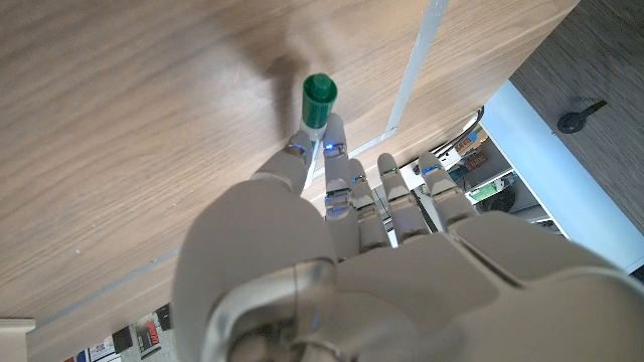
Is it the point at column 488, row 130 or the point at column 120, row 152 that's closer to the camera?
The point at column 120, row 152
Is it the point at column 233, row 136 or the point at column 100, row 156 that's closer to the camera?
The point at column 100, row 156
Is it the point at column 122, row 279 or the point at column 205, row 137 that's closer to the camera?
The point at column 205, row 137
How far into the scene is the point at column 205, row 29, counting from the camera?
96 millimetres
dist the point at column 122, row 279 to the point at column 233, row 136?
260 millimetres
